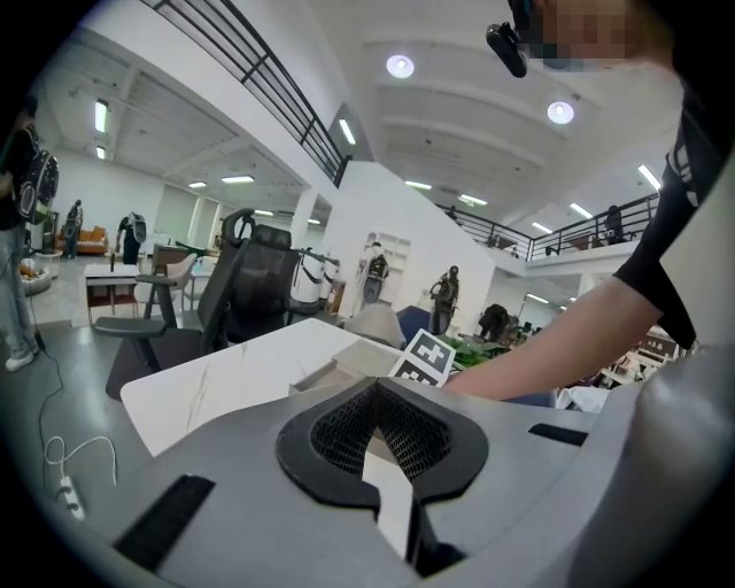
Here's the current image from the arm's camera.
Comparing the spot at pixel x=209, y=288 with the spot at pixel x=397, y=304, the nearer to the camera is the spot at pixel x=209, y=288.
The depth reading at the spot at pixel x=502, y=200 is 5.61 metres.
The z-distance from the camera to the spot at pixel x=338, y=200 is 3.77 metres.
